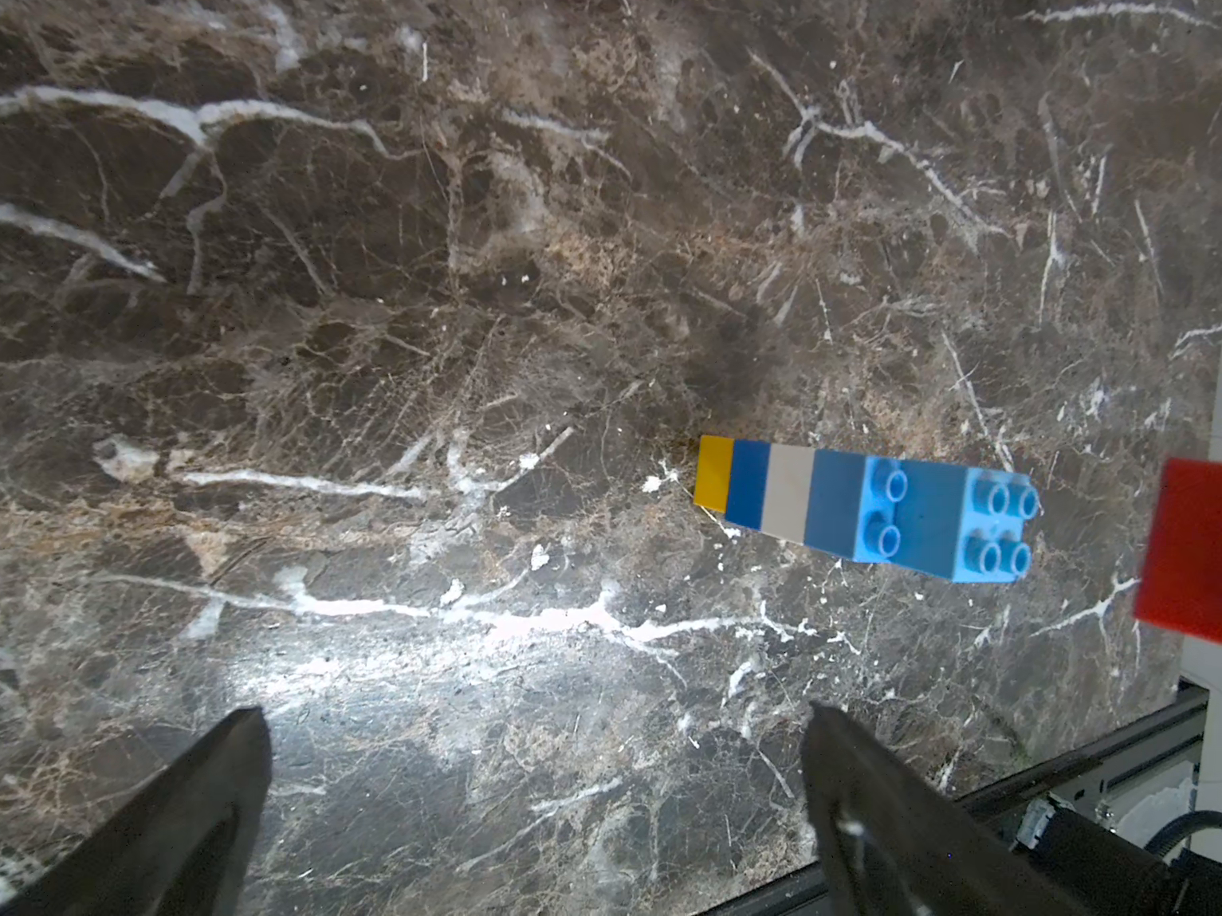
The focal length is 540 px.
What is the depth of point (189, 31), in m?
0.168
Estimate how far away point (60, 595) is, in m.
0.167
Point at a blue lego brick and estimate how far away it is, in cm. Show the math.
Location: (964, 512)
Edge pixels: (895, 515), (1022, 531)
Span in the image = sqrt((1022 - 895)^2 + (531 - 515)^2) = 128 px
Real span ≈ 3.7 cm
Distance = focal length * real span / span in the image = 540 * 3.7 / 128 = 15.6 cm
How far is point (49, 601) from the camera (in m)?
0.166
